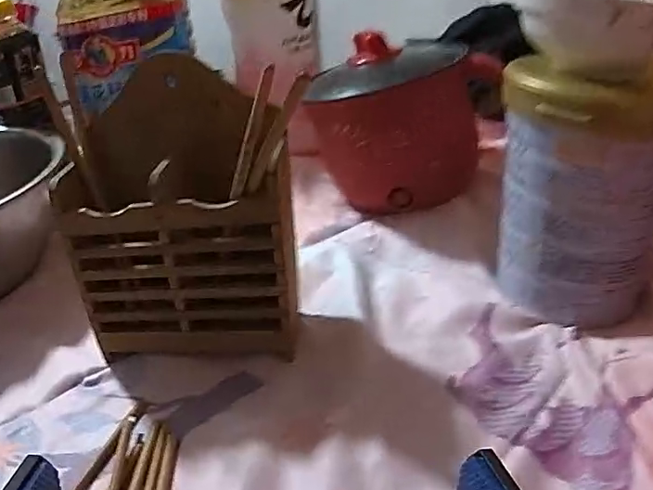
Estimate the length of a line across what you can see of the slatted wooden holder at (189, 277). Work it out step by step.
True span ≈ 20.1 cm
Edge pixels: (171, 55), (177, 353)
Span in the image = √((177 - 171)² + (353 - 55)²) = 298 px
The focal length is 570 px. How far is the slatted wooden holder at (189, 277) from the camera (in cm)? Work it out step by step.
Distance = focal length · true span / span in the image = 570 · 20.1 / 298 = 38.4 cm
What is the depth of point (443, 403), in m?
0.335
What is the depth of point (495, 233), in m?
0.474
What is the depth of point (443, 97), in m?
0.452
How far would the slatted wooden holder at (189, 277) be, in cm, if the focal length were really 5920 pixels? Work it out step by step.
Distance = focal length · true span / span in the image = 5920 · 20.1 / 298 = 399.3 cm
